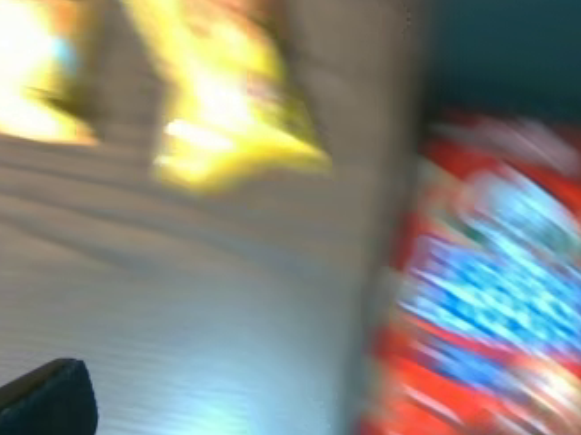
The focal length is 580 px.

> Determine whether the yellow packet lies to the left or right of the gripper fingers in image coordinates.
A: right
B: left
B: left
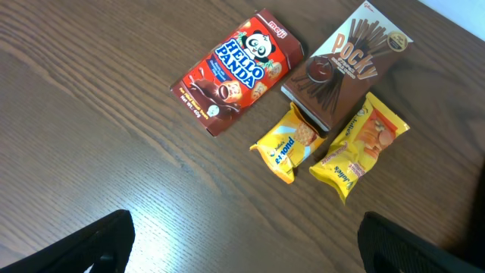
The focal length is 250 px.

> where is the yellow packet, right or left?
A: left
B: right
B: right
